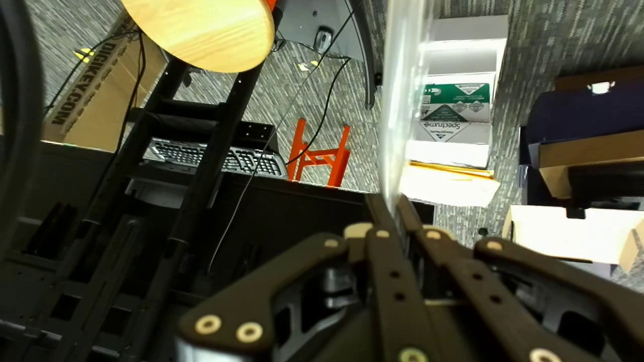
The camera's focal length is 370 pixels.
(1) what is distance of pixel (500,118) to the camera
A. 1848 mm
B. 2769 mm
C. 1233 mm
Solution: A
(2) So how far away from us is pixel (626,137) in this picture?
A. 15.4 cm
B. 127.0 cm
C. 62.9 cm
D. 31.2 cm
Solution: B
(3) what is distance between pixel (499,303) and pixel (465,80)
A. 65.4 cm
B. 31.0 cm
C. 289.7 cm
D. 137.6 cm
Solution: D
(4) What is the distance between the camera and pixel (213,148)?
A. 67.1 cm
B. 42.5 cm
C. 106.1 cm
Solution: C
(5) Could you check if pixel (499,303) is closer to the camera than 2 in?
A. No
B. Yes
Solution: A
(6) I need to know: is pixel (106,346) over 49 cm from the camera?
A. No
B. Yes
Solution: B
